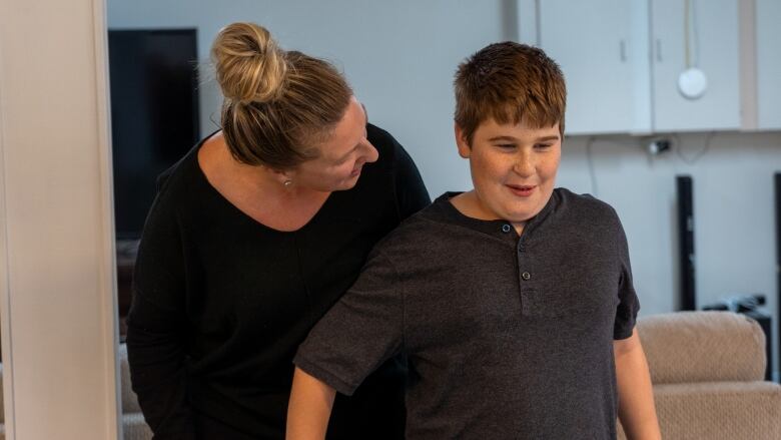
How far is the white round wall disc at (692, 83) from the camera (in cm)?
434.8
